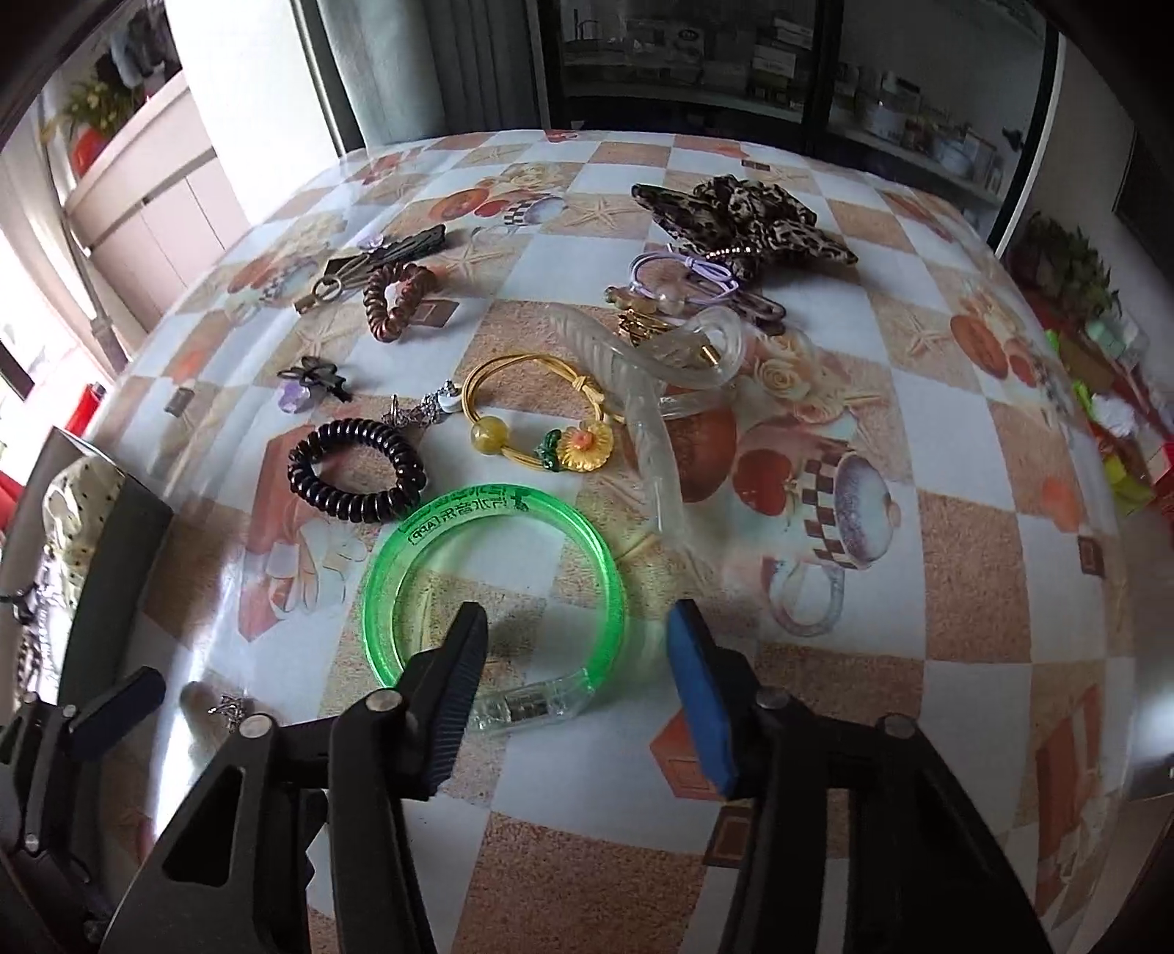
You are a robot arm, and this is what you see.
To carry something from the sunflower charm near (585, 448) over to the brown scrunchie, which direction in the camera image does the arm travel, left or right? Left.
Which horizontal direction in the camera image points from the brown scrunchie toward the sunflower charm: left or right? Right.
